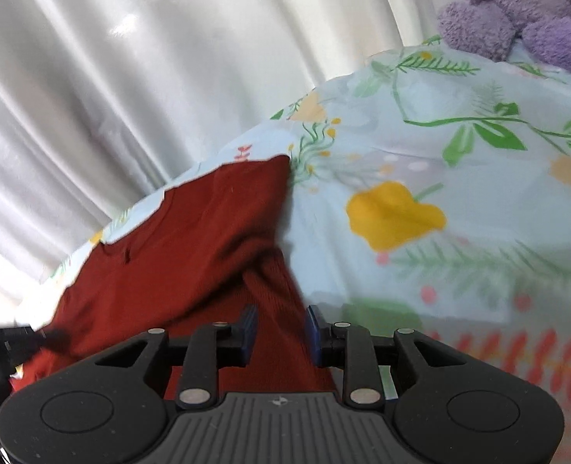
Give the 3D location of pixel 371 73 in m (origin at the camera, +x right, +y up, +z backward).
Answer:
(0.113, 0.208, -0.329)

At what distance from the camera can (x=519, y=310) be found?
118mm

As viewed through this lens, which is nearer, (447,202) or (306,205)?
(447,202)

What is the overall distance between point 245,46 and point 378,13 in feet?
0.752

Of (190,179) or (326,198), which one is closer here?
(326,198)

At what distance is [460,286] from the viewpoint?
147mm

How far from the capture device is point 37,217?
1.504 ft

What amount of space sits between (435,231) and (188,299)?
7.95 inches

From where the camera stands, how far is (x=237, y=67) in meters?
0.414

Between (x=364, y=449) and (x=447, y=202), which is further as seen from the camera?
(x=447, y=202)

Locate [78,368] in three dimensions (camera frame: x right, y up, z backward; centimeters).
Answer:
(-5.4, -3.5, -5.5)

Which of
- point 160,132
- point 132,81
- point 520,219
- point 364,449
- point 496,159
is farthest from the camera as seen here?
point 160,132

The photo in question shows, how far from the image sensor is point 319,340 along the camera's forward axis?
0.094m

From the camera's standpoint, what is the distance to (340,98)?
13.61 inches

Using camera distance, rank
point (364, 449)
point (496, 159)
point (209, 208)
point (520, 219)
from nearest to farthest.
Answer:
point (364, 449), point (520, 219), point (496, 159), point (209, 208)

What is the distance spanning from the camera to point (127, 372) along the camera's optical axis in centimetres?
5.9

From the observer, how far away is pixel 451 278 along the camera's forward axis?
0.502ft

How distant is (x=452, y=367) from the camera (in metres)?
0.061

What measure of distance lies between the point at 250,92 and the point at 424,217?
37.8 centimetres

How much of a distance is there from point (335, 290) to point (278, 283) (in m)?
0.043

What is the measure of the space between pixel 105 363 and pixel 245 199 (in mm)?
237

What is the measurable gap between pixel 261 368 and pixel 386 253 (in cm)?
11.1

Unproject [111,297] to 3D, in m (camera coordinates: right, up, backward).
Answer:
(-0.228, -0.084, -0.325)
